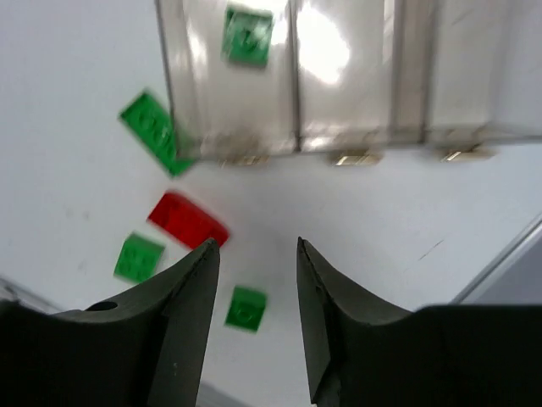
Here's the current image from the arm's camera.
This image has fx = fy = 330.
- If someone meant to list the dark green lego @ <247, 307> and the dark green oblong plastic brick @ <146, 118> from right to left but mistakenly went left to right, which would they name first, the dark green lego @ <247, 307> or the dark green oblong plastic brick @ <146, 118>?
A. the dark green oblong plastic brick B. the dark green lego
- A. the dark green oblong plastic brick
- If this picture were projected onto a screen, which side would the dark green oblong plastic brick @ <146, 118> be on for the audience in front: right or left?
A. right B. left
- B. left
